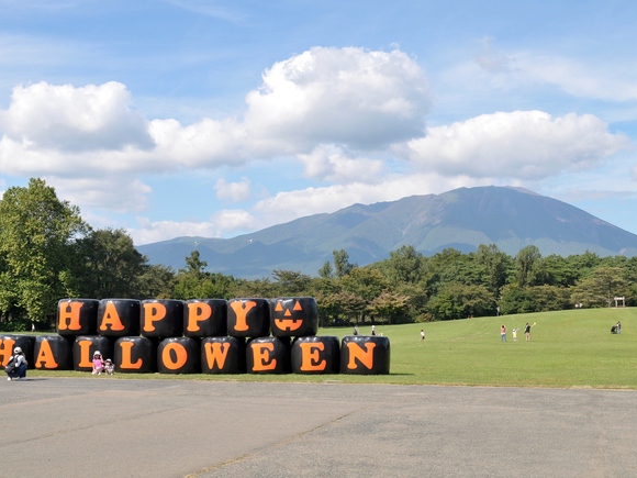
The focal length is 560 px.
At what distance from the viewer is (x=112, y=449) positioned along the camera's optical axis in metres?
9.62

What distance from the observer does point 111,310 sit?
75.9 feet

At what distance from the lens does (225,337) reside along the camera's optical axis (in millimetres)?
22095

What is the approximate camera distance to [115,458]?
9.03 metres

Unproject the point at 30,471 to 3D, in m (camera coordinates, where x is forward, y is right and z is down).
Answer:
(8.29, -4.23, 3.42)

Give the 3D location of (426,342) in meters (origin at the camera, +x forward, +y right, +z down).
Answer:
(57.68, 11.13, 10.62)

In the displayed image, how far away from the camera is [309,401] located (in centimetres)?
1484

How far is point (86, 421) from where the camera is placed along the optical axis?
1221cm

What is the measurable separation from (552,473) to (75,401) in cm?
1204

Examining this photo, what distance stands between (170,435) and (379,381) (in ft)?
31.8

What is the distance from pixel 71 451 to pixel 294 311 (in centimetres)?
1264

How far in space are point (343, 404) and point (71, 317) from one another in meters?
14.2

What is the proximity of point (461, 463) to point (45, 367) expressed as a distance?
66.7ft

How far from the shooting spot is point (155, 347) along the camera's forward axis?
22.8m

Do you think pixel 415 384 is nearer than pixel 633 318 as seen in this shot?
Yes

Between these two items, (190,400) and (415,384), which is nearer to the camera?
(190,400)

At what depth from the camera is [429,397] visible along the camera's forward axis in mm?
15472

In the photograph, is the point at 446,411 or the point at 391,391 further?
the point at 391,391

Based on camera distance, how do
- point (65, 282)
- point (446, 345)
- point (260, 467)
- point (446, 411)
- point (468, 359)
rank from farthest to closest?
1. point (65, 282)
2. point (446, 345)
3. point (468, 359)
4. point (446, 411)
5. point (260, 467)

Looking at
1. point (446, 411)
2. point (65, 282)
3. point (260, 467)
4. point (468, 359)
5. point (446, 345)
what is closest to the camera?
point (260, 467)

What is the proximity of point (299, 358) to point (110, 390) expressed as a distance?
719 cm

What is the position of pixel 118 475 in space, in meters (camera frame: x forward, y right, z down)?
(8.10, -2.88, 3.40)

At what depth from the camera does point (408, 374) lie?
899 inches
